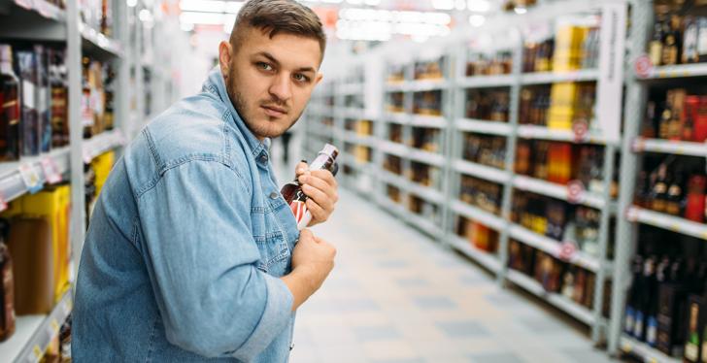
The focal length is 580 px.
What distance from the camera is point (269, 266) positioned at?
1.13m

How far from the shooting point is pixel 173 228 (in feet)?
3.07

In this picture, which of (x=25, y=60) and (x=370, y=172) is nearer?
(x=25, y=60)

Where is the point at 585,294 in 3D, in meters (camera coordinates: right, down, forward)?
(1.59, 0.78, 4.01)

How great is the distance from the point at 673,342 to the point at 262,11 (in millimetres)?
3045

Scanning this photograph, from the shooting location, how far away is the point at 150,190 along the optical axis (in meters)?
0.98

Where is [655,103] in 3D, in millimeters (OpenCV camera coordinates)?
(1765, -458, 3418)

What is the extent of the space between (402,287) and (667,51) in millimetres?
2683

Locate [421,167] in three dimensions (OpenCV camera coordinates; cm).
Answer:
(88, -18, 752)

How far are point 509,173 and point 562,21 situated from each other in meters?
1.29

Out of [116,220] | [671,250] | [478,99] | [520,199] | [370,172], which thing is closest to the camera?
[116,220]

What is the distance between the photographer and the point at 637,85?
3.42 meters

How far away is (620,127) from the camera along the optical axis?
3.57 meters

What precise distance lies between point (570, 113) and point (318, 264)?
3415mm

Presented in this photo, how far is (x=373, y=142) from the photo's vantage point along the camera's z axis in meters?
9.07

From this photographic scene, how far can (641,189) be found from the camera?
3451 millimetres

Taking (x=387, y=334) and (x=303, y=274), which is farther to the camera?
(x=387, y=334)

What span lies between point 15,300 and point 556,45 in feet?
12.5

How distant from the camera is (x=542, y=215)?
4.55 m

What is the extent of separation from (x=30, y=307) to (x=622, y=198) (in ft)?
10.3

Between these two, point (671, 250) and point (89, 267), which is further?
point (671, 250)

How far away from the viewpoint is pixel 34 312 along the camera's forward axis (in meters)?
1.74

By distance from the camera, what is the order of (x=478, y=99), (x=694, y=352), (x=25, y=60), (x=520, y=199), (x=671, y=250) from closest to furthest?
(x=25, y=60), (x=694, y=352), (x=671, y=250), (x=520, y=199), (x=478, y=99)
